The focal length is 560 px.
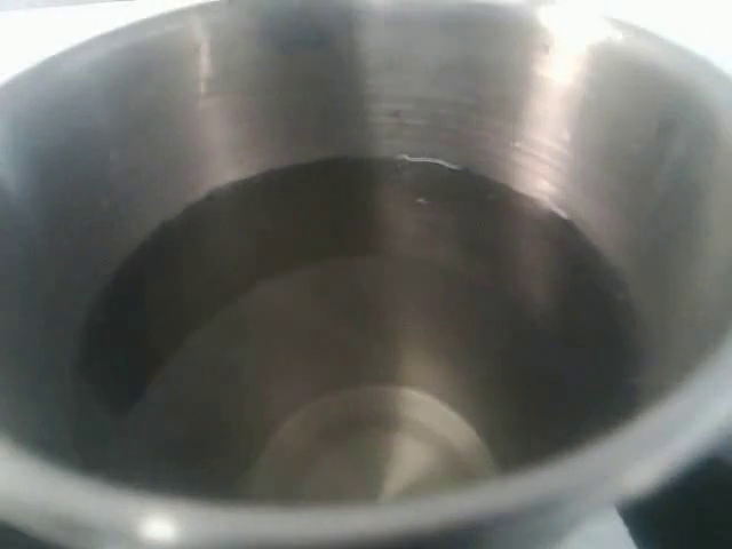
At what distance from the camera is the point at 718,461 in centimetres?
8.3

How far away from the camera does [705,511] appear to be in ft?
0.278
